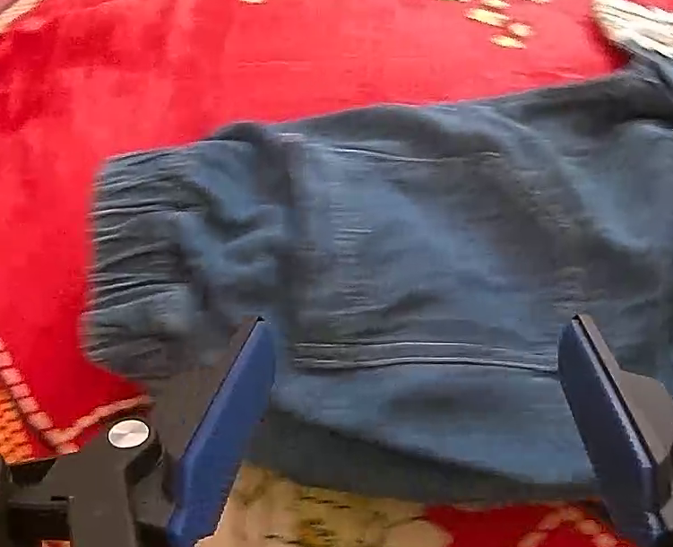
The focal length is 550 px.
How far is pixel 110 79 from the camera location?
0.314 meters

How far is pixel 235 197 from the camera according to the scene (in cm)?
18.8

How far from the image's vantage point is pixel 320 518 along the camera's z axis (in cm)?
17.2

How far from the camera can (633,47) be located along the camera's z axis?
293mm

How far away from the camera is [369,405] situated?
0.156 m

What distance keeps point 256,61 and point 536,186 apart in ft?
0.618

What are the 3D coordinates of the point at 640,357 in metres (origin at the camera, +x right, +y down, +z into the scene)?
(0.113, 0.035, 0.187)

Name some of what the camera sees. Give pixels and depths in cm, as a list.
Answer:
- blue pants [504, 249]: 21.7 cm
- red floral blanket [236, 52]: 32.1 cm

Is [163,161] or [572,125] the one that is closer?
[163,161]

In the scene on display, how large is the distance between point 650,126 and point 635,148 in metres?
0.015

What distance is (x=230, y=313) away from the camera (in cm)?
16.5

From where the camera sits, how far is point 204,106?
0.967 feet

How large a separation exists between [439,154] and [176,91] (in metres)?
0.166

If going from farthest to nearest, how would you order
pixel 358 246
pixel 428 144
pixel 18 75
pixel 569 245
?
pixel 18 75
pixel 428 144
pixel 569 245
pixel 358 246

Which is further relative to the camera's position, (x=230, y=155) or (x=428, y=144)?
(x=428, y=144)

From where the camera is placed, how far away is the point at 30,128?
0.290 meters

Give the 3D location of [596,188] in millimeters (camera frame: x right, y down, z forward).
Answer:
(118, -37, 231)

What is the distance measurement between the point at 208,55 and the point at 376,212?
0.191m
